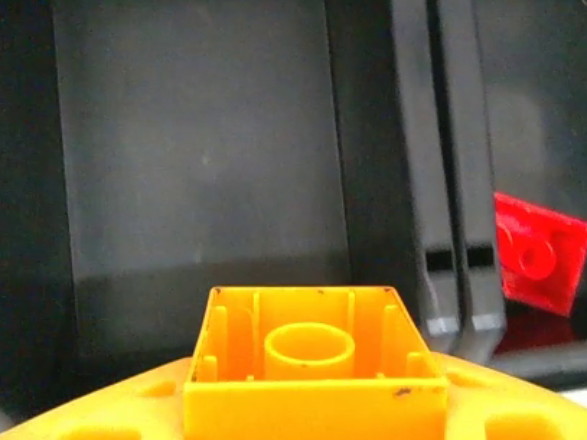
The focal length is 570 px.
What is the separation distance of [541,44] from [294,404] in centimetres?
19.8

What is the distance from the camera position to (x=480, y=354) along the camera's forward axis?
0.15 m

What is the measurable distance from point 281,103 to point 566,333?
124mm

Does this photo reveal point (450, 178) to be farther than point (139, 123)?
No

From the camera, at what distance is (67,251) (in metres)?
0.20

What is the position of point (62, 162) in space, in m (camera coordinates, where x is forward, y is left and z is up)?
(0.197, 0.080, 0.020)

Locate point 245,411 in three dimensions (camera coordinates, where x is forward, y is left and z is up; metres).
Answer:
(0.066, 0.005, -0.022)

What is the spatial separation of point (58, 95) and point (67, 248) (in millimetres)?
53

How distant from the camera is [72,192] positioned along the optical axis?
0.654 ft

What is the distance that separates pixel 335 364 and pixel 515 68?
173 mm

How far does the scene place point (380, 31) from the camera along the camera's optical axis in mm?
144

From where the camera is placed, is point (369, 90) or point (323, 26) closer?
point (369, 90)

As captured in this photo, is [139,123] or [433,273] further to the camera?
[139,123]

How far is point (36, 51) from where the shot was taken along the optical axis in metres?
0.18

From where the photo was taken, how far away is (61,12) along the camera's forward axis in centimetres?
19.7

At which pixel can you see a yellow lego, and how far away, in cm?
(312, 387), 6.6 cm

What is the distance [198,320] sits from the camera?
20.6 centimetres

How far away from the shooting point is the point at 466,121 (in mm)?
134
